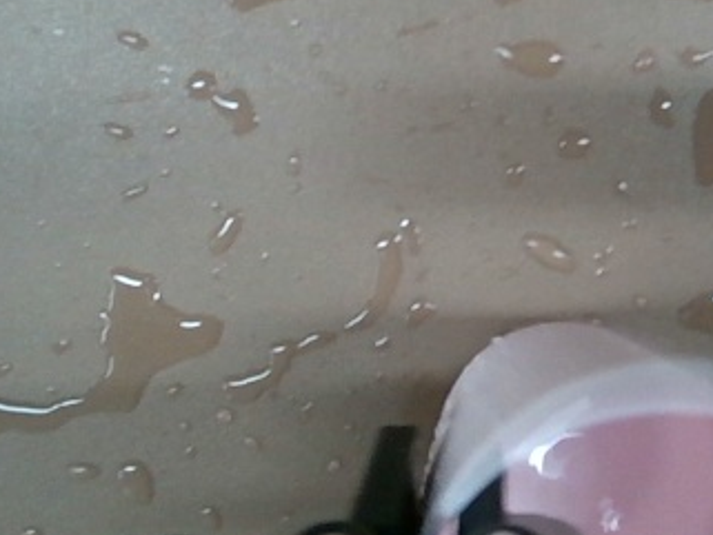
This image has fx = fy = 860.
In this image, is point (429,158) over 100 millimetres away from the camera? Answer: Yes
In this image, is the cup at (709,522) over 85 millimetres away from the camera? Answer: Yes
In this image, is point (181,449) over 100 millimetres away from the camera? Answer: Yes
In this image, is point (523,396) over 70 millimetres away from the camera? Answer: Yes
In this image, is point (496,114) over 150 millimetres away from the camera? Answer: Yes
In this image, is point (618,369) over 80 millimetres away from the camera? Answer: Yes
